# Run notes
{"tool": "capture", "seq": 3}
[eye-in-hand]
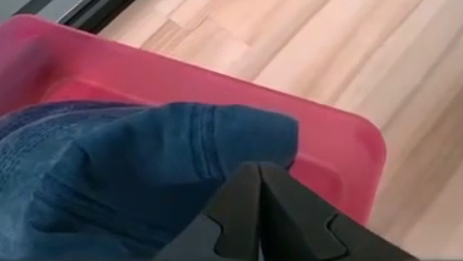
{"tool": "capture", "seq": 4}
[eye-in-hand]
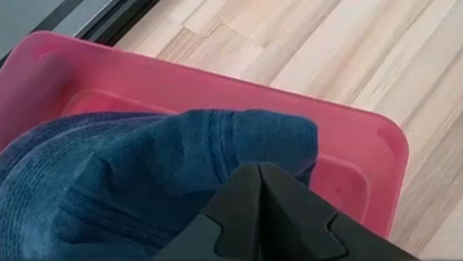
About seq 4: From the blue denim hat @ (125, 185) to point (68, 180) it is 30 mm.
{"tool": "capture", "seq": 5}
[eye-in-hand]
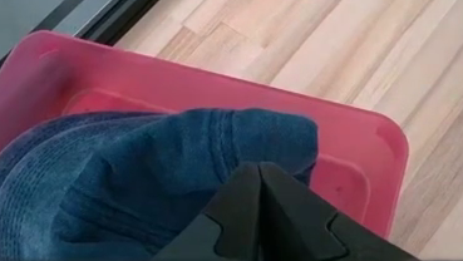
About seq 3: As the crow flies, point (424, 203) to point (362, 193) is 55 mm.
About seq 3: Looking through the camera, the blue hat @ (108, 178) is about 197 mm away.
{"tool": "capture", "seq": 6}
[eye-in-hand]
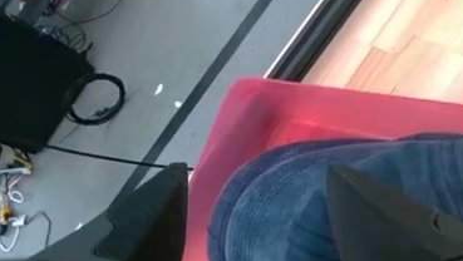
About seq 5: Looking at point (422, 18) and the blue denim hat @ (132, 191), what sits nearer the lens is the blue denim hat @ (132, 191).
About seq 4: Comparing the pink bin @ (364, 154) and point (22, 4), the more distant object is point (22, 4).
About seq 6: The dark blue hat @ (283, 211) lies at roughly 236 mm from the camera.
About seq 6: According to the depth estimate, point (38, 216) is 2048 mm from the camera.
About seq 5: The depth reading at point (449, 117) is 271 mm.
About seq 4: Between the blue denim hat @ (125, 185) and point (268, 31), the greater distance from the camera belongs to point (268, 31).
